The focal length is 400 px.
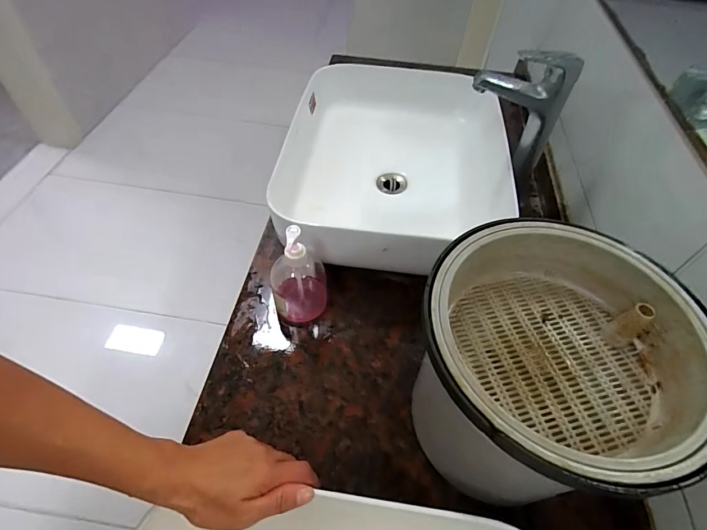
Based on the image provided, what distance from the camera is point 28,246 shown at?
182.4 centimetres

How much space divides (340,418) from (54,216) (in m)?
1.917

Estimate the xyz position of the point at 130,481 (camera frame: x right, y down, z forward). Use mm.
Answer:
(-173, 168, 312)

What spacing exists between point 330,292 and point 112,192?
1605 mm

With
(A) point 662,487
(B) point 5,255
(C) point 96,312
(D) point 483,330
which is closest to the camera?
(A) point 662,487

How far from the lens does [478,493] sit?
1.523ft

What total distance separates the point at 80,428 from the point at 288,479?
176 mm

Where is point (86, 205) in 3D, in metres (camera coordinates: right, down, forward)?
(-1.226, -0.272, 1.847)

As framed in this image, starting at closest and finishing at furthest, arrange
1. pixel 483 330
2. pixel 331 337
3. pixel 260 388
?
pixel 483 330, pixel 260 388, pixel 331 337

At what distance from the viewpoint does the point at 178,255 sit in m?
1.940

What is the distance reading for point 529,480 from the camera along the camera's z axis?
43.7 cm

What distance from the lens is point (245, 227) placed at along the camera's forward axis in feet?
6.003

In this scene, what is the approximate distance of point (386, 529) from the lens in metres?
0.439

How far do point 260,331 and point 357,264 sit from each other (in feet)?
0.611

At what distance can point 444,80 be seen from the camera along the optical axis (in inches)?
35.46

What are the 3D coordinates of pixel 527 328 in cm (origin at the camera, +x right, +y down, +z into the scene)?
(18.7, 6.9, 43.2)

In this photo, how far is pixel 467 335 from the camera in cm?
42.5

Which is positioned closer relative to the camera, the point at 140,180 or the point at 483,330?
the point at 483,330

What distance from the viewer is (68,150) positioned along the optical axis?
1828 millimetres

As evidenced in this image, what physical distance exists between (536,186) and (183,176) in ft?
4.927

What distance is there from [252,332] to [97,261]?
168.1cm

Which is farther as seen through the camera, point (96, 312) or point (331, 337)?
point (96, 312)
